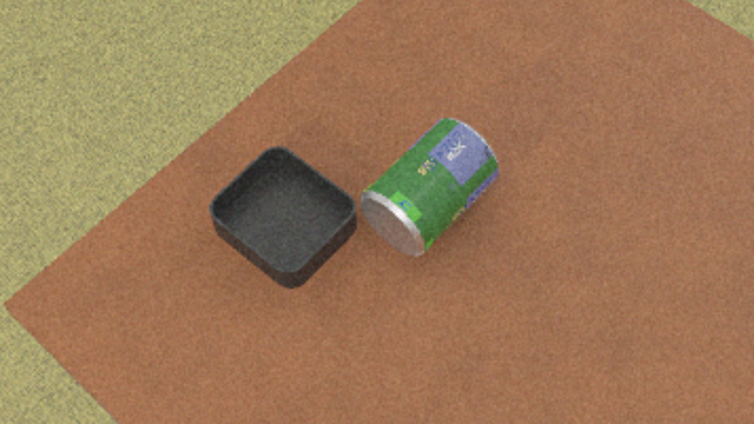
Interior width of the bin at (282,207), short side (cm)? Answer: Around 9.1 cm
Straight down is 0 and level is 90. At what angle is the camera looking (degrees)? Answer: Around 29 degrees
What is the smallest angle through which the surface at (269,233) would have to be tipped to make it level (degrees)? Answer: Around 0 degrees
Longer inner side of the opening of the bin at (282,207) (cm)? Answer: Around 10.3 cm
